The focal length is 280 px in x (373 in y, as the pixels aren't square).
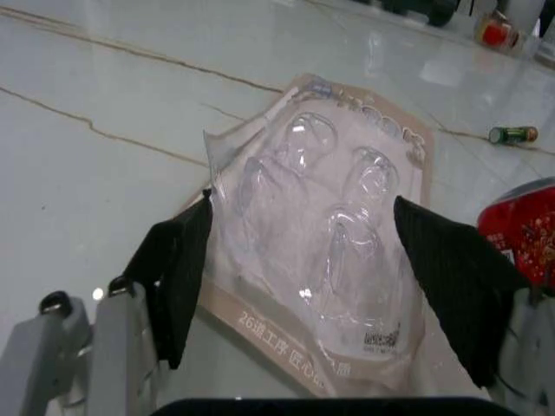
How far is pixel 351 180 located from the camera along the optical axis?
166 mm

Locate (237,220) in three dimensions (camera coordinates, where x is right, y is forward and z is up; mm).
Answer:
(-18, 133, -4)

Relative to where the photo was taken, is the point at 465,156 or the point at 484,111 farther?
the point at 484,111

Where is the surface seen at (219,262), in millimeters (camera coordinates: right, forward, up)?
(-24, 118, -17)

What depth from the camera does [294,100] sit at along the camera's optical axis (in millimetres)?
216

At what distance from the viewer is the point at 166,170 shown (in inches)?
5.81

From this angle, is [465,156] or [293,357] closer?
[293,357]

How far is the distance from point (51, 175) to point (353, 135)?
17.7cm

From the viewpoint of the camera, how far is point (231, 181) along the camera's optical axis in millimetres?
149

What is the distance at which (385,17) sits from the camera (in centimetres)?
43.6

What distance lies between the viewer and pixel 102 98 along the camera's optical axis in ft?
0.592

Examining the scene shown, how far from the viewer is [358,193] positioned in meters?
0.159

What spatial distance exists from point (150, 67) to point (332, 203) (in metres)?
0.165

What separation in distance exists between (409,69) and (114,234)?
1.008ft

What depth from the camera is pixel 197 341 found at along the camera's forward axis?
10.0 centimetres

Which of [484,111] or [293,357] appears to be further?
[484,111]

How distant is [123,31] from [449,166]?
0.933ft
